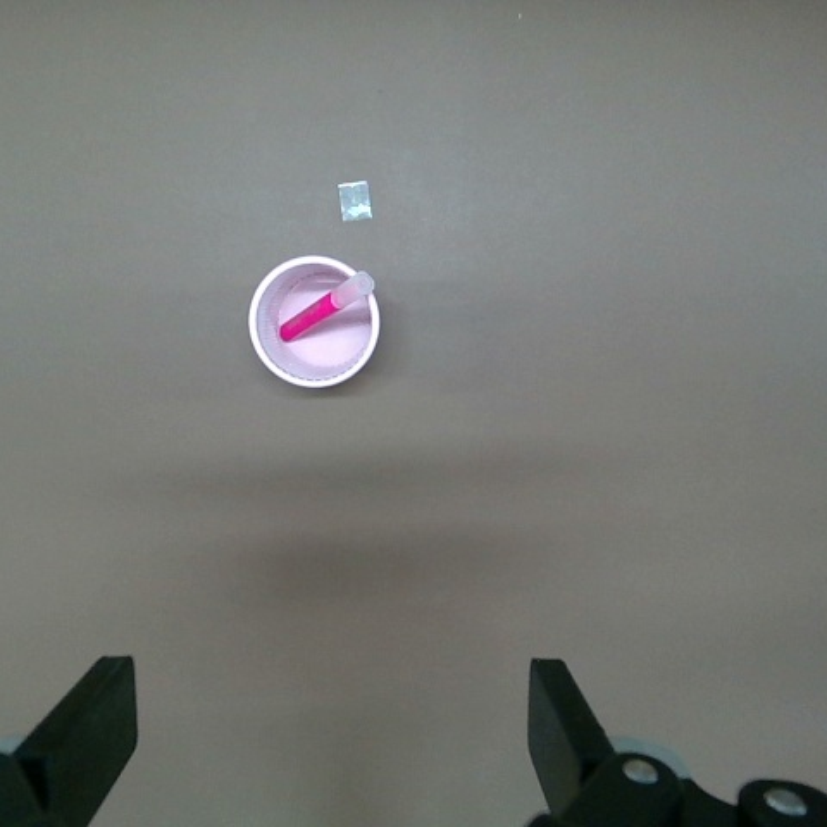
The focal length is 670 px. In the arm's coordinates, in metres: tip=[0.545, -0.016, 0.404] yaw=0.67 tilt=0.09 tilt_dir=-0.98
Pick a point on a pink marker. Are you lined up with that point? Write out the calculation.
Pink marker: pixel (355, 288)
Where the gripper would land: (369, 408)
Error right in the image ≈ -0.005 m
Error up in the image ≈ 0.098 m
Image right, in the arm's axes = (cos(yaw), sin(yaw)) = (cos(0.67), sin(0.67)) = (0.784, 0.621)
Image up, in the arm's axes = (-sin(yaw), cos(yaw)) = (-0.621, 0.784)
Move = error right × image right + error up × image up = -0.005 × (0.784, 0.621) + 0.098 × (-0.621, 0.784) = (-0.065, 0.074) m
Target = tip + move = (0.545, -0.016) + (-0.065, 0.074) = (0.480, 0.058) m
Distance to move = √((-0.065)² + 0.074²) = 0.098 m
Lined up (within 0.02 m)? 0.098 ≥ 0.02, so no
